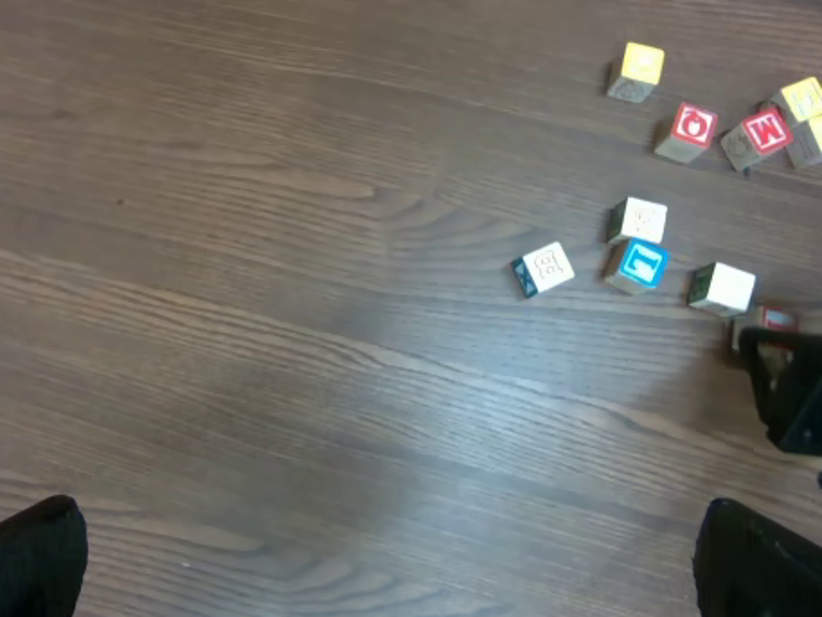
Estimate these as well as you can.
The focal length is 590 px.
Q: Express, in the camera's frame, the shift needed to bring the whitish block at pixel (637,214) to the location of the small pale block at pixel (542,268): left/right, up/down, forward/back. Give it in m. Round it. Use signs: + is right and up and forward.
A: -0.07, -0.04, -0.01
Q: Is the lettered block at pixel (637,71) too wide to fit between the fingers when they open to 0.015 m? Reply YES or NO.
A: YES
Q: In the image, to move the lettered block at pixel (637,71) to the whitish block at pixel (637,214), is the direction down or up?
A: down
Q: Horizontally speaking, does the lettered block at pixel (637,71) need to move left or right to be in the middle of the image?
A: left
